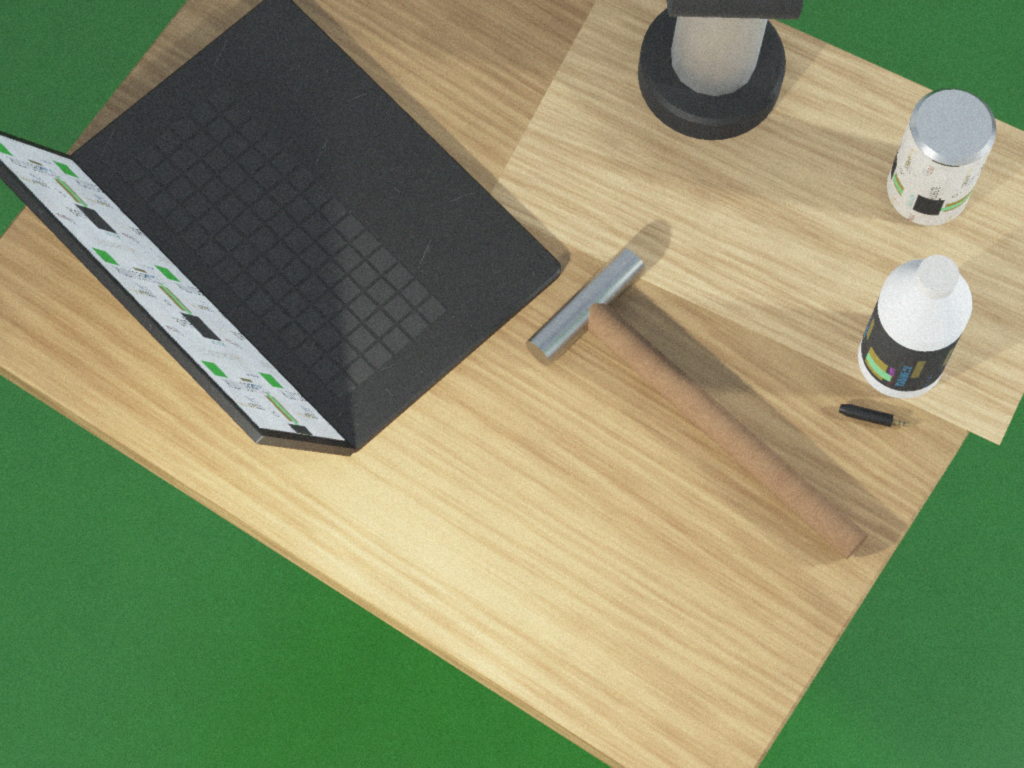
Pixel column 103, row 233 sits 2.14 m from the camera.
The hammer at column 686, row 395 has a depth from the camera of 2.21 m.
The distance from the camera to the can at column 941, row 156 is 2.19 m.
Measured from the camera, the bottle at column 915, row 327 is 2.13 m away.
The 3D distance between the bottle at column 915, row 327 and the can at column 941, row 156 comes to 0.15 m.
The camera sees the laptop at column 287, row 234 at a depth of 2.26 m.
